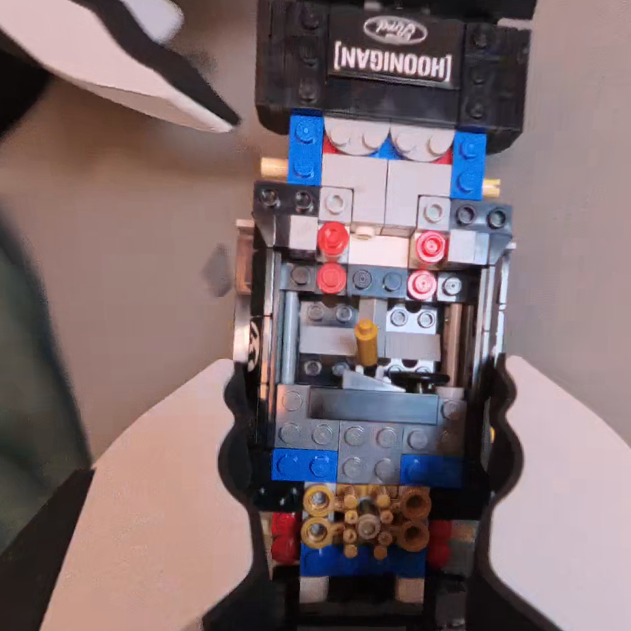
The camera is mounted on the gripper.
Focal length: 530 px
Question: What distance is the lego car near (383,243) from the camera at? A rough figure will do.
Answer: 0.13 metres.

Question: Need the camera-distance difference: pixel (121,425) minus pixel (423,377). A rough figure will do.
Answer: 0.16 metres.

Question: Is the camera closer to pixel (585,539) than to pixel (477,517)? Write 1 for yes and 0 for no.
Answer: 1

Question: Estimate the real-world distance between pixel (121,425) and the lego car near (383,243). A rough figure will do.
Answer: 0.21 metres.

